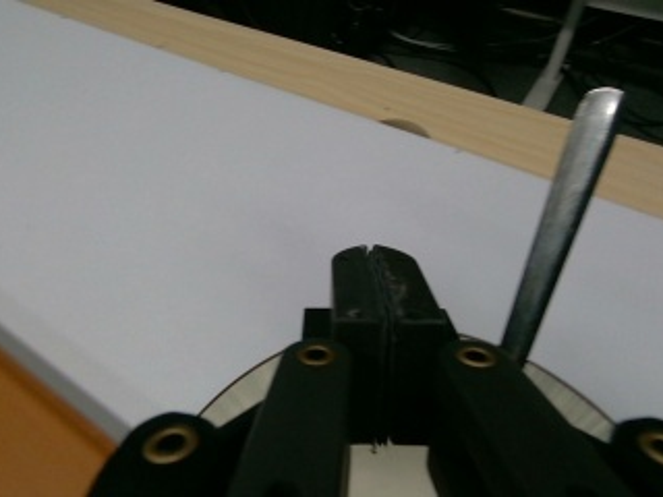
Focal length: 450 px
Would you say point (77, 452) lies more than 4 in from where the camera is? yes
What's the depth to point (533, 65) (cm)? 146.7 cm
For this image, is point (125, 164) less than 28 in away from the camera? yes
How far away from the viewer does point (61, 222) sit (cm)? 26.6 cm
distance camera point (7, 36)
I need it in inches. 16.2 in
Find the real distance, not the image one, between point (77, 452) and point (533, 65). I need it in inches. 64.6 in
